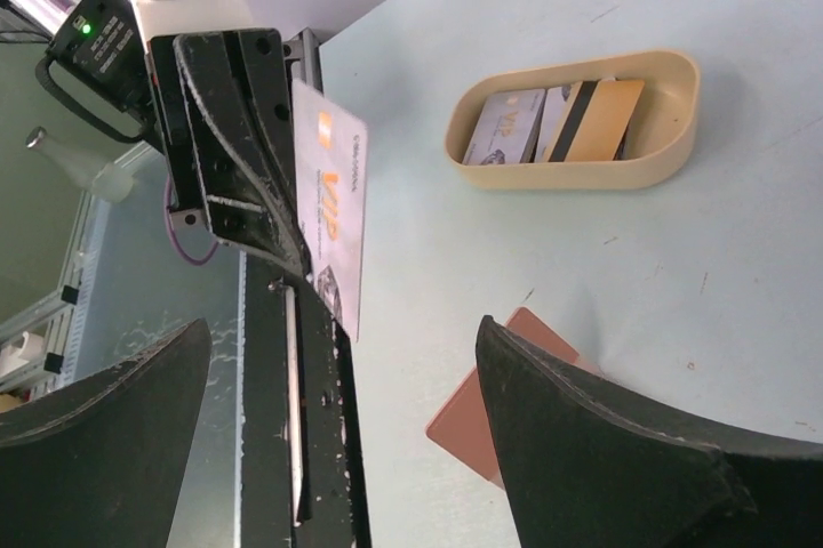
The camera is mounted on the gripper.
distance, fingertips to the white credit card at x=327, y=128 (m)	0.067
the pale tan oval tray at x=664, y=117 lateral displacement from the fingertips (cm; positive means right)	25.0
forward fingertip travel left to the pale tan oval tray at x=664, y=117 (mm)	254
